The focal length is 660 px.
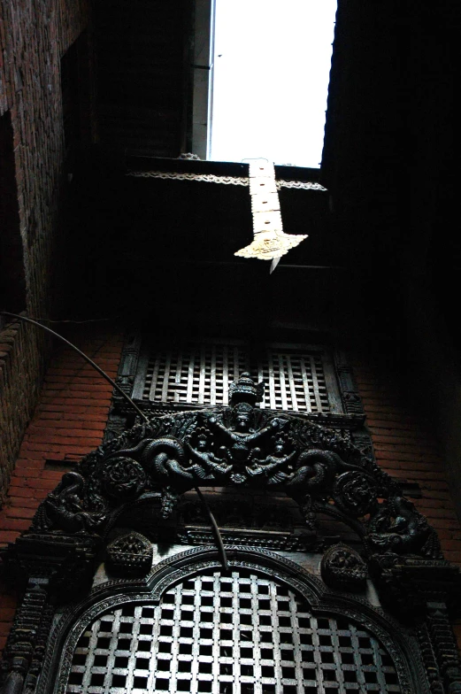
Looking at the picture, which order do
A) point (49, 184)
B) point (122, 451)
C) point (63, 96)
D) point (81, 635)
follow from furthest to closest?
point (63, 96)
point (49, 184)
point (122, 451)
point (81, 635)

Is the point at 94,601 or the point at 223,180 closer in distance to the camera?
the point at 94,601

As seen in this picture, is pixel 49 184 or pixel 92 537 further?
pixel 49 184

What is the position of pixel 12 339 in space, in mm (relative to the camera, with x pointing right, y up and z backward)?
(-1739, 60, -5246)

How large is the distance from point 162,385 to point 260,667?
3083 millimetres

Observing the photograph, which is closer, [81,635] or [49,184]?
[81,635]

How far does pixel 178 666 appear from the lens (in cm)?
421

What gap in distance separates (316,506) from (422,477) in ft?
4.53

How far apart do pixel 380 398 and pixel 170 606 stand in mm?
3136

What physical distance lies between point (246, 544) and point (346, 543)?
31.6 inches

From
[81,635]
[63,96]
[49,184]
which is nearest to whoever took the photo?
[81,635]

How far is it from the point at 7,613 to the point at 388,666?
2.58m

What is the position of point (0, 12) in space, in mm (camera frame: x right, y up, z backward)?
(-1559, 2264, -4449)

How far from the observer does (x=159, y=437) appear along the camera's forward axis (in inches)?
207

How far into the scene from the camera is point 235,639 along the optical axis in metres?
4.38

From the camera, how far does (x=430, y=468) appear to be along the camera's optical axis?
235 inches

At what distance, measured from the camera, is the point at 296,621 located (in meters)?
4.54

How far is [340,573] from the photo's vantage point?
4.72 metres

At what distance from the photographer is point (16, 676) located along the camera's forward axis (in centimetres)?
388

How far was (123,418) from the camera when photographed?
20.1 feet

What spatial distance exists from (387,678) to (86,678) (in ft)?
6.33

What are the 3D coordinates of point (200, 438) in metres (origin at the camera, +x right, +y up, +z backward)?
(-0.24, -0.74, -5.29)

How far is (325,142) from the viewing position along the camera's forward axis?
7.66 metres
